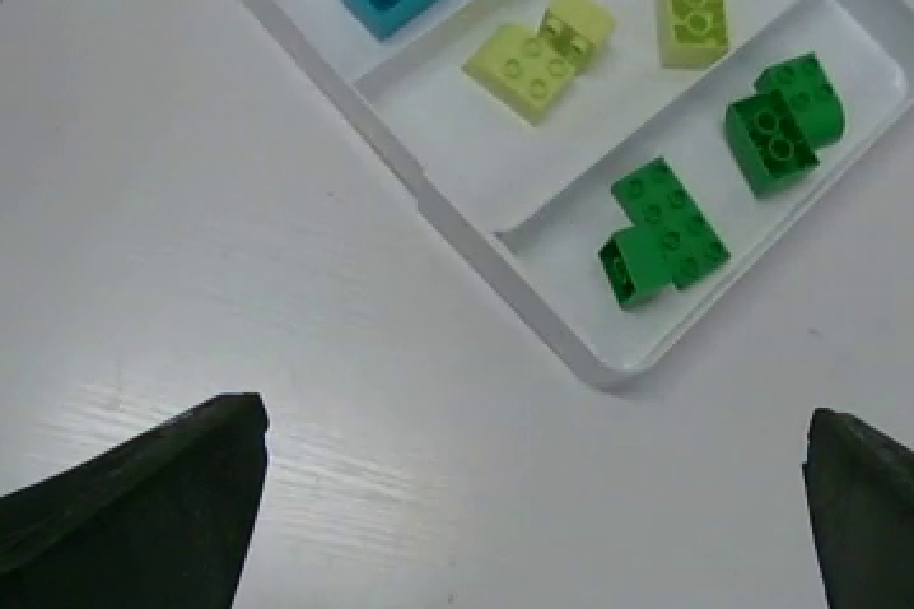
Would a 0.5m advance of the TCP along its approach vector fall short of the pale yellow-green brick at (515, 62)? nope
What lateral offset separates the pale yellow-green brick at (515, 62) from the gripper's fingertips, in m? 0.024m left
